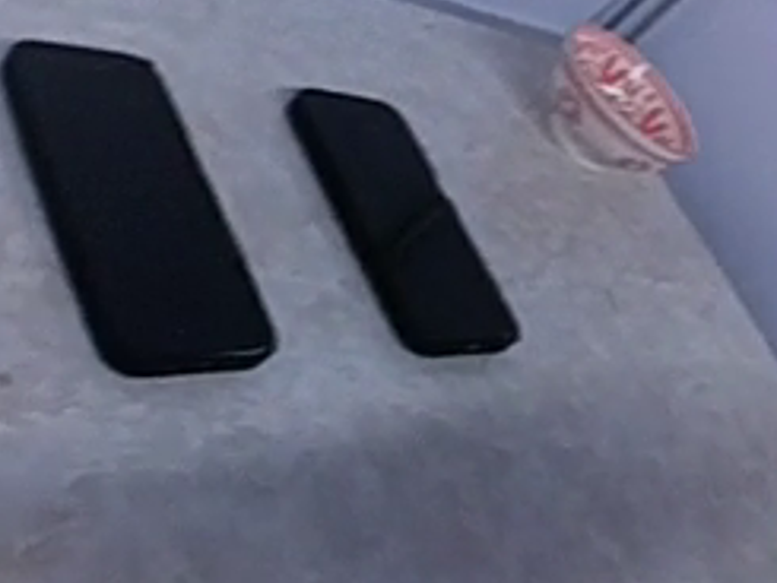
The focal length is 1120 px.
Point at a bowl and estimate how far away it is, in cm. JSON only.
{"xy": [616, 115], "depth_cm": 68.8}
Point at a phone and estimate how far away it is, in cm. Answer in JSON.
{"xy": [172, 305], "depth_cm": 38.3}
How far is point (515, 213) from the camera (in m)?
0.636
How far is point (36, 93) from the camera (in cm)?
39.6
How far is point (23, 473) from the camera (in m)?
0.310
